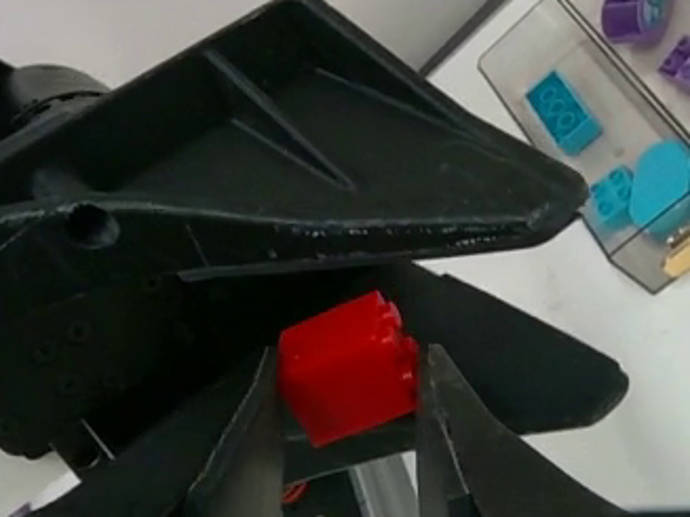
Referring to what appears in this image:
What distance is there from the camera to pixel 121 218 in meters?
0.144

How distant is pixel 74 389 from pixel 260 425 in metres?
0.085

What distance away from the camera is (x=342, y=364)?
0.137m

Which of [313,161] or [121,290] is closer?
[313,161]

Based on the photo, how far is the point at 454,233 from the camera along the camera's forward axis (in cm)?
12.7

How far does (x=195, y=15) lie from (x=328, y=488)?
42.4 centimetres

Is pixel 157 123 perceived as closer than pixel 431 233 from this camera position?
No

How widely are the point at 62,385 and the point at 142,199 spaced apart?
6.0cm

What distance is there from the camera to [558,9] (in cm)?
62.4

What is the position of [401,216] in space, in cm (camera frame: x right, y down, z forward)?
(0.9, -0.7, 13.0)

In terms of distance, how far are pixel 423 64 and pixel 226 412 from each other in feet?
2.598

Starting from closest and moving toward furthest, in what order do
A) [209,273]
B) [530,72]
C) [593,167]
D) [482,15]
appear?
[209,273] < [593,167] < [530,72] < [482,15]

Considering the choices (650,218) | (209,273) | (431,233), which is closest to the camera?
(431,233)

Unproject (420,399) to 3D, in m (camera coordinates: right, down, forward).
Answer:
(0.012, 0.022, 0.127)

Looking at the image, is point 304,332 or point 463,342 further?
point 463,342

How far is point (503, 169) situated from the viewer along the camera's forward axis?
13.1 centimetres

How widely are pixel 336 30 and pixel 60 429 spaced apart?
0.104 m

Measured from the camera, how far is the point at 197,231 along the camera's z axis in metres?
0.143

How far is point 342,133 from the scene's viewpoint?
0.498 ft

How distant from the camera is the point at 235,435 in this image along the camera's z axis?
0.332 ft

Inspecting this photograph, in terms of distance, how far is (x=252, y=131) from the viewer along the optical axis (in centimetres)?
16.2

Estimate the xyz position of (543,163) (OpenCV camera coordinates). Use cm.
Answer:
(3.1, -1.5, 13.0)

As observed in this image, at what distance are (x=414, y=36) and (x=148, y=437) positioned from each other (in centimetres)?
78.1
